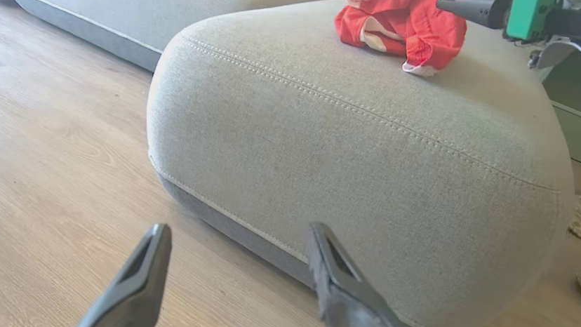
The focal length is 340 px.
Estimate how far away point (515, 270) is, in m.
0.358
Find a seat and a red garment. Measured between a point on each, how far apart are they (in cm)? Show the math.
Seat: pixel (351, 144), depth ~ 38.3 cm
Red garment: pixel (407, 12), depth ~ 42.3 cm
Gap across the image ~ 19.1 cm
Depth gap = 42.3 - 38.3 = 4.0 cm
Distance = sqrt(gap across the image**2 + depth gap**2) = sqrt(19.1**2 + 4.0**2) = 19.5 cm
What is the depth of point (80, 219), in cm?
61.2
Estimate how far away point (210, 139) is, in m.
0.477
